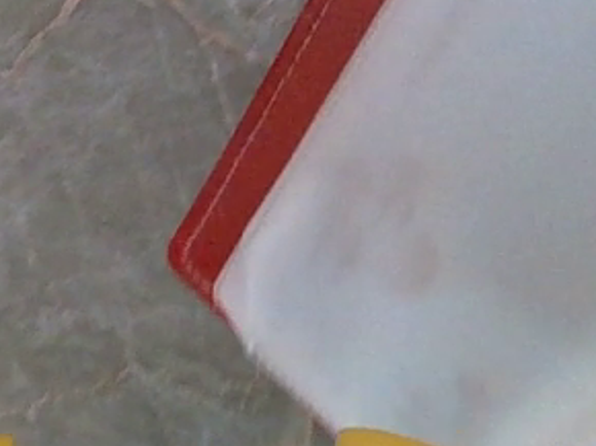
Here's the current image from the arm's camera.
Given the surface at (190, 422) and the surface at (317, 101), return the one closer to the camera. In this photo, of the surface at (190, 422) and the surface at (317, 101), the one closer to the camera is the surface at (317, 101).
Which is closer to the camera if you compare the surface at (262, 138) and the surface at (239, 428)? Comparing the surface at (262, 138) and the surface at (239, 428), the smaller distance from the camera belongs to the surface at (262, 138).
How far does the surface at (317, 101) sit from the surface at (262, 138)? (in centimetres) The surface at (262, 138) and the surface at (317, 101) are 1.5 cm apart.
